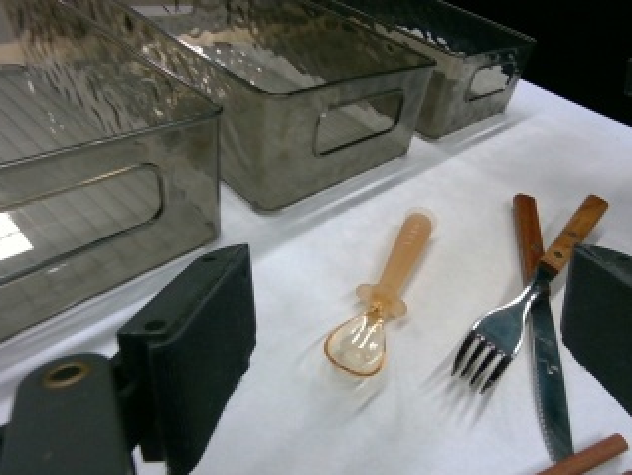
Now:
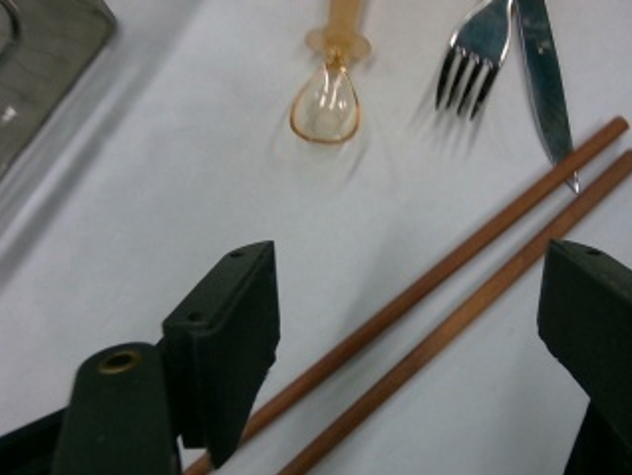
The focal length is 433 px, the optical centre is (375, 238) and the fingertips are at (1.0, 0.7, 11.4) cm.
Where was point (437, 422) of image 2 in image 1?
out of view
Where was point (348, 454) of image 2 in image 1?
out of view
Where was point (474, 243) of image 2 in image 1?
out of view
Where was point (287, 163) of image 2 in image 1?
[306, 382]
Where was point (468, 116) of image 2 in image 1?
[478, 389]
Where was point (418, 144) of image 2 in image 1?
[428, 402]
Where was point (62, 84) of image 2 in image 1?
[156, 261]
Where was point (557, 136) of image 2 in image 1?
[559, 436]
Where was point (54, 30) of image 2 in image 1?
[175, 226]
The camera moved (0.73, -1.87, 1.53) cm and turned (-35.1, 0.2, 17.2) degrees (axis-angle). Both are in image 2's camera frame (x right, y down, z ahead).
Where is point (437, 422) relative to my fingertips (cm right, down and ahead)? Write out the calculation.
In image 1: out of view, so can't triangulate
Depth by eye ≈ 14.8 cm
Right of the camera = (x - centre x) · depth / focal length = (437 - 375) · 14.8 / 433 = 2.1 cm
Down from the camera = (y - centre y) · depth / focal length = (422 - 238) · 14.8 / 433 = 6.3 cm
From the fingertips = (right, down, depth) - fingertips = (2.1, 6.3, 14.8) - (1.0, 0.7, 11.4) = (1.1, 5.6, 3.4) cm
Between the fingers? no
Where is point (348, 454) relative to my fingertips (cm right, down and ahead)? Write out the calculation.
In image 1: out of view, so can't triangulate
Depth by eye ≈ 14.4 cm
Right of the camera = (x - centre x) · depth / focal length = (348 - 375) · 14.4 / 433 = -0.9 cm
Down from the camera = (y - centre y) · depth / focal length = (454 - 238) · 14.4 / 433 = 7.2 cm
From the fingertips = (right, down, depth) - fingertips = (-0.9, 7.2, 14.4) - (1.0, 0.7, 11.4) = (-1.9, 6.5, 3.0) cm
Between the fingers? no
